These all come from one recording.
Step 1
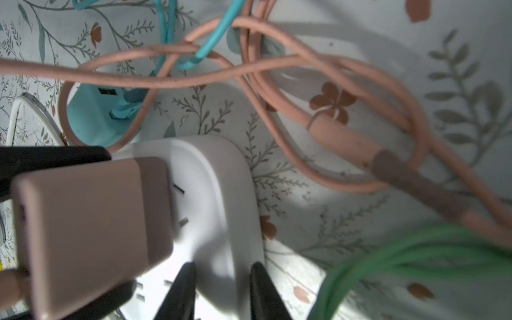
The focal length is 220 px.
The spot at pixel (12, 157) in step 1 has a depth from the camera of 2.4 inches.
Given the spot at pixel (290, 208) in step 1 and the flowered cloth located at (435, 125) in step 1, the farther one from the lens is the spot at pixel (290, 208) in step 1.
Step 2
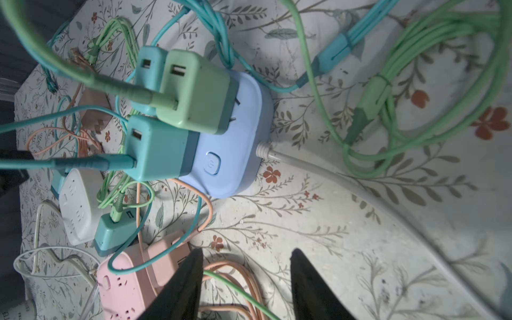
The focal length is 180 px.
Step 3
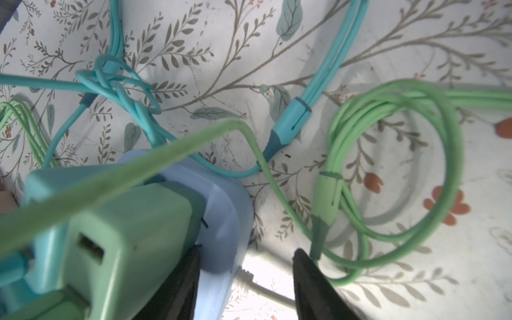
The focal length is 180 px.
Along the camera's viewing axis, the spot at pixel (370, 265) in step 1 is 3.5 inches out.
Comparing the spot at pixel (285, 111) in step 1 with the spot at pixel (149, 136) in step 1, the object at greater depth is the spot at pixel (149, 136) in step 1.
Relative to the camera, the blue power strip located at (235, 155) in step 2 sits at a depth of 5.4 inches.
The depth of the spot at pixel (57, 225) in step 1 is 2.2 inches.
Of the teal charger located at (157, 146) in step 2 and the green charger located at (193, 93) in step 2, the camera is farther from the teal charger.
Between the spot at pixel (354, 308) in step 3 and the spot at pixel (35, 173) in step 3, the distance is 6.3 inches.
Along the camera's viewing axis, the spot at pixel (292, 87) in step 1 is 3.8 inches out.
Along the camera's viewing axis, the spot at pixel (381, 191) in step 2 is 4.7 inches out.
